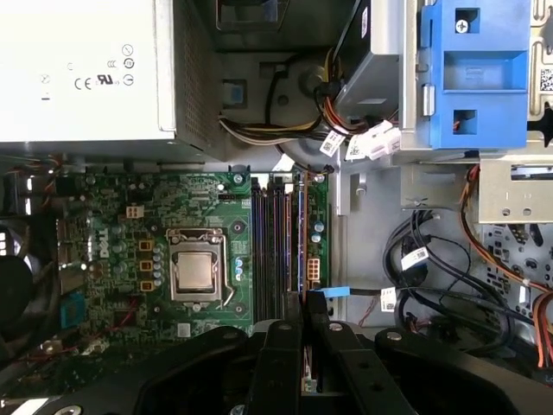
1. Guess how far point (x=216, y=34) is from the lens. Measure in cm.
approx. 25.9 cm
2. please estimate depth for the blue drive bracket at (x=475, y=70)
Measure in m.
approx. 0.151 m
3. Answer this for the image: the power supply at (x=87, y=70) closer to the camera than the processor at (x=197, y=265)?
yes
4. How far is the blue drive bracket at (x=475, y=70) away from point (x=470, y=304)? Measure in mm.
approx. 246 mm
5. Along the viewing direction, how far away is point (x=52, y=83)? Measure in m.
approx. 0.159 m
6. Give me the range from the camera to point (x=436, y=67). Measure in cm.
approx. 14.9 cm
